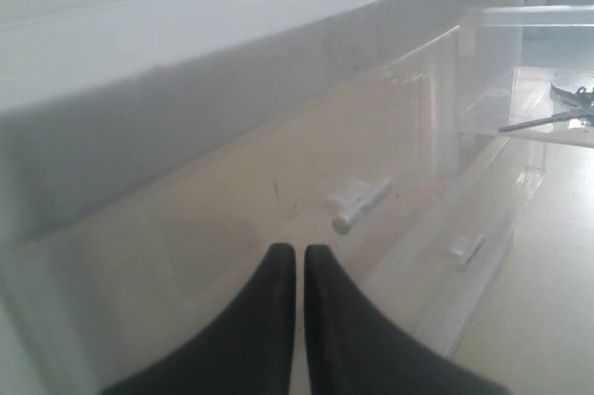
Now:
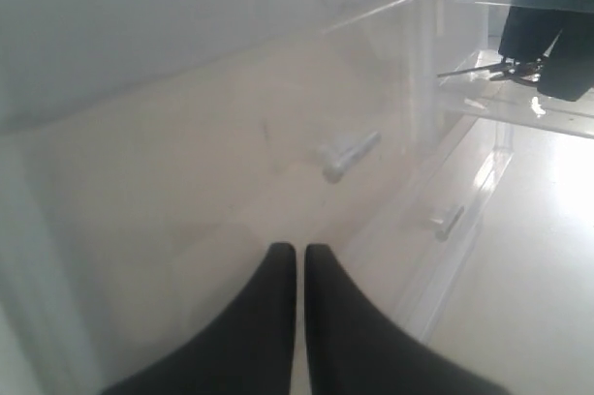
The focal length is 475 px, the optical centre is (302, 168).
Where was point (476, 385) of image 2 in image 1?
on the gripper
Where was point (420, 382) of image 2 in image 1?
on the gripper
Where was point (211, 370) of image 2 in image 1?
on the gripper
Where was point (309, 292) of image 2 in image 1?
on the gripper
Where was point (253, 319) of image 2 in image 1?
on the gripper
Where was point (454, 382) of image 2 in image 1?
on the gripper
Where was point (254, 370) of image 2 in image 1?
on the gripper
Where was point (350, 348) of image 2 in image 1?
on the gripper
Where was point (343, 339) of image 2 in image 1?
on the gripper
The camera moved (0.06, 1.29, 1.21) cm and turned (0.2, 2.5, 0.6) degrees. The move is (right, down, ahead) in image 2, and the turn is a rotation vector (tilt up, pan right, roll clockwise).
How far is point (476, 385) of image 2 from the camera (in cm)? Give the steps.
Same point in image 1: it moves with the camera, so can't triangulate
Depth ≈ 5.7 cm
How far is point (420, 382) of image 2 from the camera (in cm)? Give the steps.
Same point in image 1: it moves with the camera, so can't triangulate
Depth ≈ 5.8 cm
